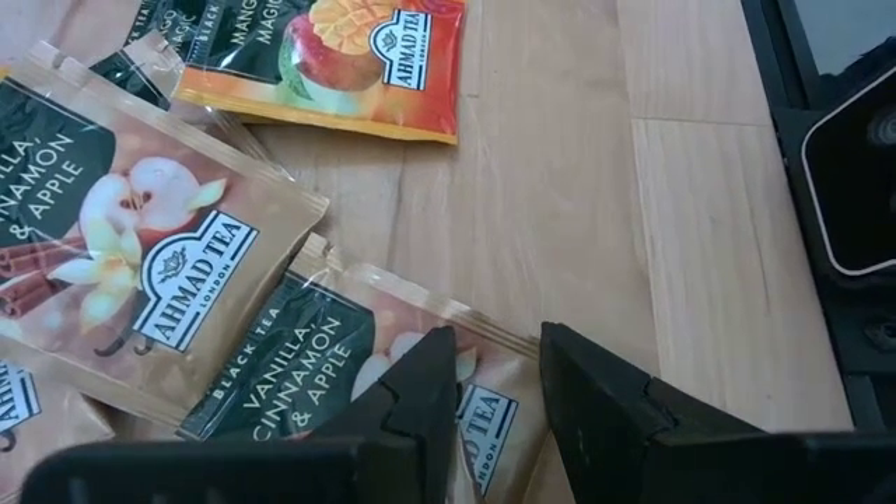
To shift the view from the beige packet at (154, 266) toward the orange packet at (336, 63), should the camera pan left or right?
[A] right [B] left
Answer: [A] right
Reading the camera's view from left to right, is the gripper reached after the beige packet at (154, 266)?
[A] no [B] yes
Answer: [B] yes
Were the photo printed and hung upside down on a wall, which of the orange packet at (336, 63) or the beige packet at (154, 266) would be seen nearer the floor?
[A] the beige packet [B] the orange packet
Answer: [B] the orange packet
